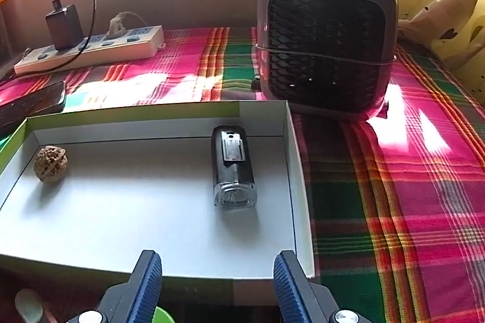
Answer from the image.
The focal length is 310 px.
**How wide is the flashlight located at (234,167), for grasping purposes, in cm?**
2.5 centimeters.

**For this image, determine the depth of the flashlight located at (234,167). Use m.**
0.201 meters.

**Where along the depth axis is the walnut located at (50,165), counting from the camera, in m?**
0.222 meters.

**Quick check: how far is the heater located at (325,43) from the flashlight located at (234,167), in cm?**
12.2 centimeters.

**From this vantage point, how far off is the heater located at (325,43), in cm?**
21.4 centimeters.

